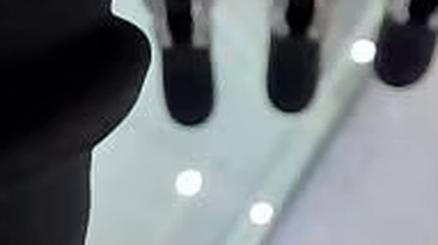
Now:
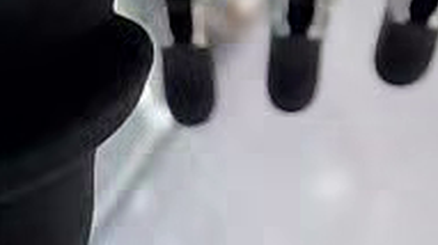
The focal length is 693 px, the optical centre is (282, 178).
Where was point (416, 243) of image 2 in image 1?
out of view
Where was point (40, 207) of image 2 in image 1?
on the gripper
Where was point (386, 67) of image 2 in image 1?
on the gripper
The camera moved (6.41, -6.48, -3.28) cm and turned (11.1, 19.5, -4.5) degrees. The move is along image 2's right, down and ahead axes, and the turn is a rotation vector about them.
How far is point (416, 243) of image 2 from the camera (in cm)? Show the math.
In image 1: out of view, so can't triangulate
Depth ≈ 57.9 cm
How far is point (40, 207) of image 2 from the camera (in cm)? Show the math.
In image 1: it moves with the camera, so can't triangulate
Depth ≈ 6.2 cm
